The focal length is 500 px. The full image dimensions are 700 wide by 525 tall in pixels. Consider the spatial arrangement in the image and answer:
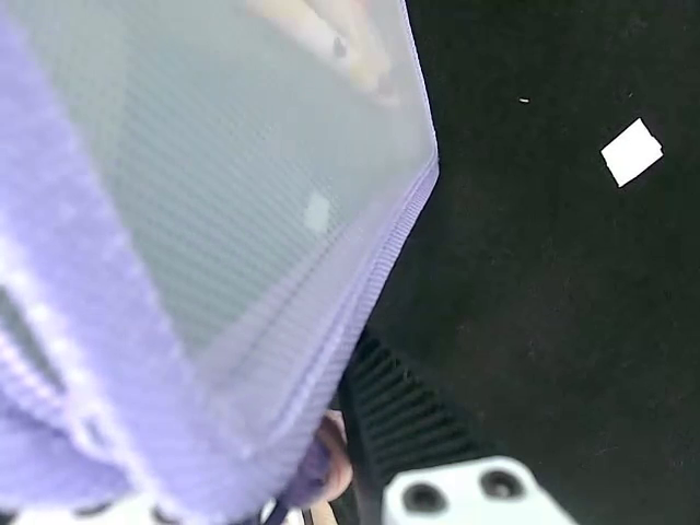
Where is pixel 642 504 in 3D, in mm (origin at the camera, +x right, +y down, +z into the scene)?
(177, 146, 293)

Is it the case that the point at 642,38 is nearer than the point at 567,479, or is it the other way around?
the point at 642,38

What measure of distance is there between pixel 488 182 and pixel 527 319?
0.252 ft

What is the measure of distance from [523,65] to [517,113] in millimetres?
21

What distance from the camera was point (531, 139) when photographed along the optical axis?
23.7cm

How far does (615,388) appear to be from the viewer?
0.891 ft

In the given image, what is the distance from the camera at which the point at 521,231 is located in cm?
24.9

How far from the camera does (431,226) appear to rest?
0.813 ft

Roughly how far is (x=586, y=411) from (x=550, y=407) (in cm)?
2.0

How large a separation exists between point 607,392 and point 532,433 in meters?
0.047

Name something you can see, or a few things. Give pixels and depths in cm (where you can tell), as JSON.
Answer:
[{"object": "small white scrap", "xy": [632, 151], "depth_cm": 23.8}, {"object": "pouch", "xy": [218, 220]}]

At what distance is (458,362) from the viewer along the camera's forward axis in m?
0.268

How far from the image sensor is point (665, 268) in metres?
0.253

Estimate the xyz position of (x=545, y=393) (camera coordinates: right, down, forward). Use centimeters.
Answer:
(11.0, 7.4, 27.2)

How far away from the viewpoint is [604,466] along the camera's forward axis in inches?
11.23

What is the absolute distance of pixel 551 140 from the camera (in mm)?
237
